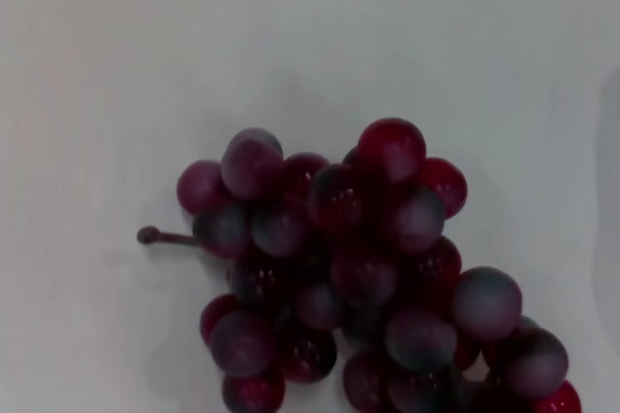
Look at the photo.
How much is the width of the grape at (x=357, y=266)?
1.8cm
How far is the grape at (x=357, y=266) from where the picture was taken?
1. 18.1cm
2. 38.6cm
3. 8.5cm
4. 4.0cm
1.
